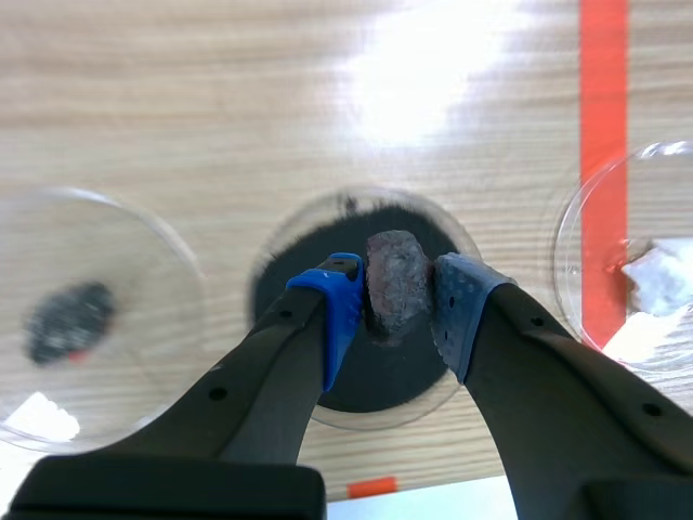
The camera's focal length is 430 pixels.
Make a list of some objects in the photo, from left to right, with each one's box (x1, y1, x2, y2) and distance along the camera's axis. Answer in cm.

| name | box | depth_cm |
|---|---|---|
| clear glass bowl | [0, 187, 204, 453] | 16.4 |
| black rock | [26, 282, 116, 365] | 16.6 |
| clear glass bowl | [253, 187, 481, 430] | 17.6 |
| red tape strip | [348, 477, 397, 498] | 18.4 |
| clear glass bowl | [553, 141, 693, 373] | 19.3 |
| red tape strip | [580, 0, 628, 349] | 18.7 |
| white crystal rock | [622, 238, 693, 316] | 18.2 |

